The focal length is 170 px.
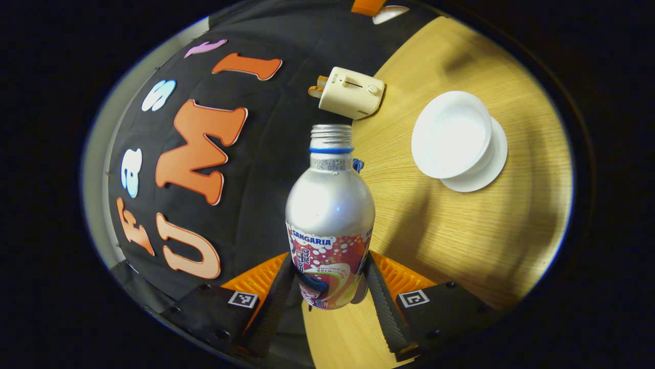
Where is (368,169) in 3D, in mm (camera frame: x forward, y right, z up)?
(333, 87, 40)

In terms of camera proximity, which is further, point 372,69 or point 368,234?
point 372,69

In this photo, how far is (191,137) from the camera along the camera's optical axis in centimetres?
39.0

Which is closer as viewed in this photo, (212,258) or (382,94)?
(382,94)

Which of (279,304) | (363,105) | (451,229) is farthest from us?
(363,105)

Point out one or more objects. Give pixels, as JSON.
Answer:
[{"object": "teacup", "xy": [451, 134]}, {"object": "white saucer", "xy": [488, 169]}, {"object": "water bottle", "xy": [330, 226]}]

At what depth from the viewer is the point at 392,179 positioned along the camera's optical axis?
23.7 cm

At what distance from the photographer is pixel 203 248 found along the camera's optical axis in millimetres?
420

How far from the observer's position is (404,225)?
181 millimetres

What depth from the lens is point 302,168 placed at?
1.690ft

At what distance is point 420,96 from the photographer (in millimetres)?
200

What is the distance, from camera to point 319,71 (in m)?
0.423

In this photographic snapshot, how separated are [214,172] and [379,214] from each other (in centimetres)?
48.2

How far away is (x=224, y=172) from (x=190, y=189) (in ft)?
0.495

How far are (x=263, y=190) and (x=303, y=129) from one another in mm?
260

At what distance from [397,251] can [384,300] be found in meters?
0.124

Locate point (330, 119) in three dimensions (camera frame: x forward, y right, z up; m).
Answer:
(0.526, 0.015, 0.267)

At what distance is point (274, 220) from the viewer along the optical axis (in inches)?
19.38
